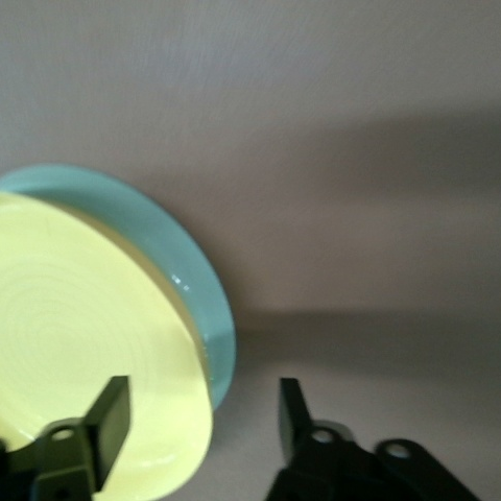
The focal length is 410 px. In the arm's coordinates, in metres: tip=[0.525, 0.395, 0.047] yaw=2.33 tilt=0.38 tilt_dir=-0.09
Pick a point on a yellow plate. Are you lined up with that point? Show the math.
Yellow plate: pixel (26, 308)
Going straight down, the gripper lands at: (236, 342)
Error right in the image ≈ -0.113 m
Error up in the image ≈ 0.010 m
Image right, in the arm's axes = (cos(yaw), sin(yaw)) = (cos(2.33), sin(2.33)) = (-0.688, 0.725)
Image up, in the arm's axes = (-sin(yaw), cos(yaw)) = (-0.725, -0.688)
Move = error right × image right + error up × image up = -0.113 × (-0.688, 0.725) + 0.010 × (-0.725, -0.688) = (0.070, -0.089) m
Target = tip + move = (0.525, 0.395) + (0.070, -0.089) = (0.595, 0.306) m
Length of the move = √(0.070² + (-0.089)²) = 0.113 m
Lined up (within 0.02 m)? 0.113 ≥ 0.02, so no
